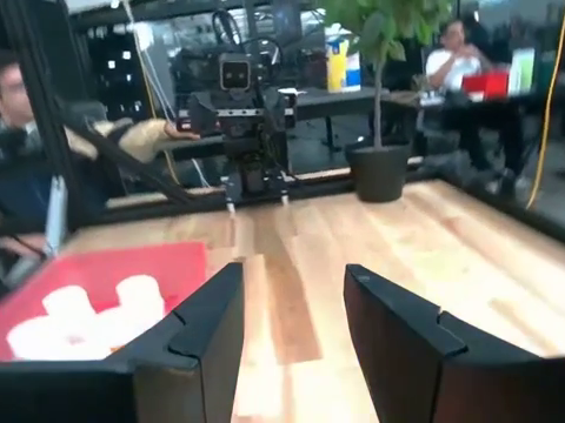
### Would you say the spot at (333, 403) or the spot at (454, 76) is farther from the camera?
spot at (454, 76)

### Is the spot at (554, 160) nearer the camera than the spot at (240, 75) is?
No.

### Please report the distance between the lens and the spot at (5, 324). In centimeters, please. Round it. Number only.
35

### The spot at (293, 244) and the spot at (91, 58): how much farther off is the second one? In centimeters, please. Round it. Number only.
275

